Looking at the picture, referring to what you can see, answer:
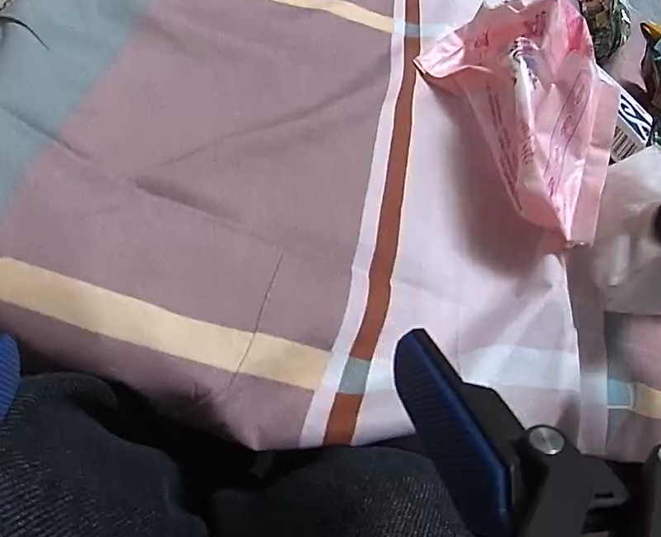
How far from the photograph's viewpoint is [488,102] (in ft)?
0.77

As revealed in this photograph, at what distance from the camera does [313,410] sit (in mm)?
169

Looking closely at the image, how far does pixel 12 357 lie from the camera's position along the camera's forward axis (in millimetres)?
95

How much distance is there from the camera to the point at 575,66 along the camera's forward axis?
210mm

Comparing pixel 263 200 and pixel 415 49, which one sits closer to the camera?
pixel 263 200

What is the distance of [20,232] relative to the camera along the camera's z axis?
0.15 metres

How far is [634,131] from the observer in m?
0.26

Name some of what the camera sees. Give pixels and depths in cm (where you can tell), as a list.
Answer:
- clear bag (636, 245)
- table (184, 129): 19.7 cm
- pink bag (529, 105): 21.0 cm

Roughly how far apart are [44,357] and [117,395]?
0.095 ft

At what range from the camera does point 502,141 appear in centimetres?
22.6

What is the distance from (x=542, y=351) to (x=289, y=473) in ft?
0.35

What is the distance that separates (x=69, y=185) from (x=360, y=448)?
0.14 metres

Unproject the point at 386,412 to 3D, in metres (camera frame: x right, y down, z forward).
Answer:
(0.021, 0.049, 0.170)

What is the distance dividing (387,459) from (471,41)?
0.726 feet

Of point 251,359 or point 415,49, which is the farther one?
point 415,49

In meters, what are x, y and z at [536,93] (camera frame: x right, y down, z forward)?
(0.099, -0.075, 0.211)

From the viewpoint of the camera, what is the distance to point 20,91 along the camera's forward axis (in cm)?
17.0

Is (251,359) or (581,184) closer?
(251,359)
